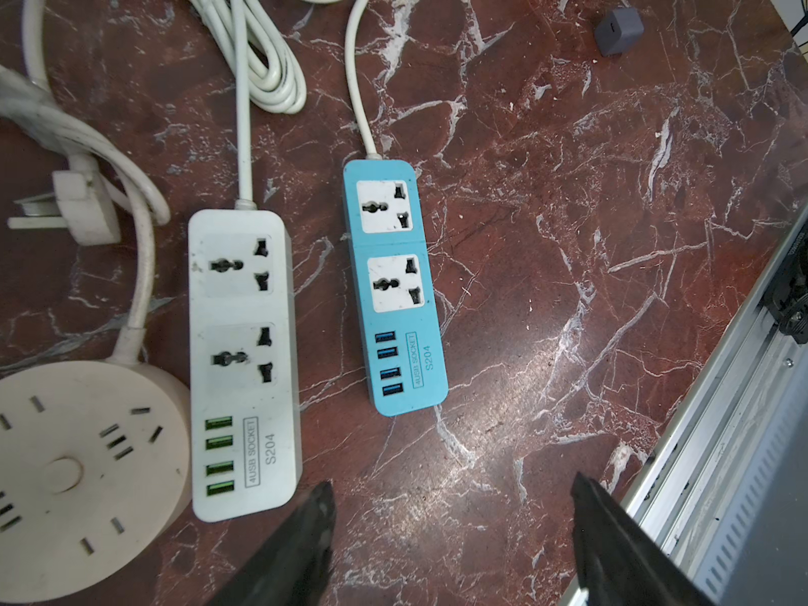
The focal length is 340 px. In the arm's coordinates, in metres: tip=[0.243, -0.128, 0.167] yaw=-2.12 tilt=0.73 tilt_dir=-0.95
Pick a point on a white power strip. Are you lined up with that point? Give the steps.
White power strip: at (246, 430)
Spot straight below the gripper: (382, 421)
Error right in the image ≈ -0.079 m
Error up in the image ≈ 0.002 m
Image right, in the arm's axes = (cos(yaw), sin(yaw)) = (cos(-2.12), sin(-2.12)) = (-0.522, -0.853)
Image up, in the arm's axes = (-sin(yaw), cos(yaw)) = (0.853, -0.522)
Move = error right × image right + error up × image up = -0.079 × (-0.522, -0.853) + 0.002 × (0.853, -0.522) = (0.043, 0.066) m
Target = tip + move = (0.243, -0.128) + (0.043, 0.066) = (0.286, -0.062) m
Distance to move = √(0.043² + 0.066²) = 0.079 m
Lined up (within 0.02 m)? 0.079 ≥ 0.02, so no
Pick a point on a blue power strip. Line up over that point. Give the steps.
Blue power strip: at (384, 217)
Spot straight below the gripper: (382, 421)
Error right in the image ≈ -0.009 m
Error up in the image ≈ 0.127 m
Image right, in the arm's axes = (cos(yaw), sin(yaw)) = (cos(-2.12), sin(-2.12)) = (-0.522, -0.853)
Image up, in the arm's axes = (-sin(yaw), cos(yaw)) = (0.853, -0.522)
Move = error right × image right + error up × image up = -0.009 × (-0.522, -0.853) + 0.127 × (0.853, -0.522) = (0.113, -0.059) m
Target = tip + move = (0.243, -0.128) + (0.113, -0.059) = (0.356, -0.187) m
Distance to move = √(0.113² + (-0.059)²) = 0.127 m
Lined up to begin with (within 0.02 m)? 0.127 ≥ 0.02, so no
